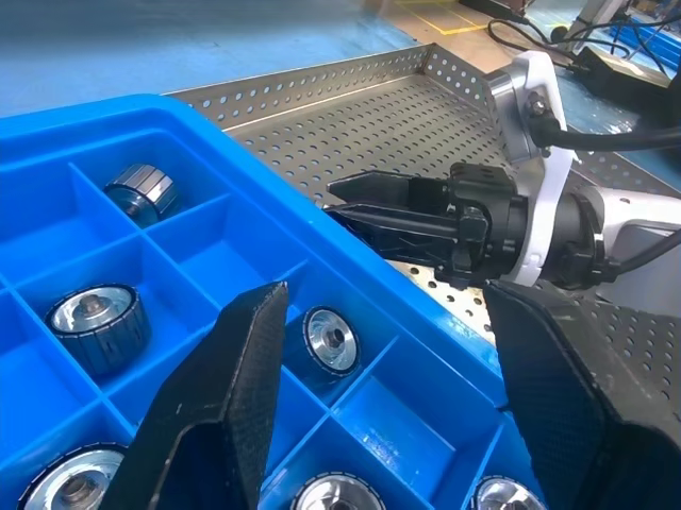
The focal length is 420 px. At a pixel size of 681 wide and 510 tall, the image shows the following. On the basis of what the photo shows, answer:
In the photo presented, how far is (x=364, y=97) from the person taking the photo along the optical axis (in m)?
0.455

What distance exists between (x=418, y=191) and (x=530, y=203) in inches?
2.74

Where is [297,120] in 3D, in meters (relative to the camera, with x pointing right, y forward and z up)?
(-0.039, 0.378, 0.126)

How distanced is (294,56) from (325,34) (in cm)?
10.6

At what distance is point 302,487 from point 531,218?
0.155 meters

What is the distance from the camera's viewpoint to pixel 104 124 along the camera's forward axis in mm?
209

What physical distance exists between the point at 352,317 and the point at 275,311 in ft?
0.378

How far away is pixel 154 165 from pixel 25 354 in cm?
11.5

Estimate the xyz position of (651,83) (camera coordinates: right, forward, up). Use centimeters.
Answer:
(54.1, 71.8, 30.9)

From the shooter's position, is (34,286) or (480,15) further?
(480,15)

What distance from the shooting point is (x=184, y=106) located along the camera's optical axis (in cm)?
23.4

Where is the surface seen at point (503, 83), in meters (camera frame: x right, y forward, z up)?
(0.072, 0.184, 0.079)

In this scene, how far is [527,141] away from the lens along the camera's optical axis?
0.189 m

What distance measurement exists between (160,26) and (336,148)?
0.243 meters

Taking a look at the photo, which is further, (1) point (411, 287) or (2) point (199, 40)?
(2) point (199, 40)

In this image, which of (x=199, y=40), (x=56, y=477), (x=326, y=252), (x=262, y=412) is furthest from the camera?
(x=199, y=40)

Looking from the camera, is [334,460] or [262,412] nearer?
[262,412]

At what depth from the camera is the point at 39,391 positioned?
0.162 m

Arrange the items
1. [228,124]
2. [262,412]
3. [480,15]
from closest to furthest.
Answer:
[262,412] → [228,124] → [480,15]

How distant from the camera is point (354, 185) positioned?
0.258 m

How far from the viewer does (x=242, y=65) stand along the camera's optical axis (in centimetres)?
41.8

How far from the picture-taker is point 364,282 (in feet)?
0.635

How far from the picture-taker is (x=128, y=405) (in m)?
0.149
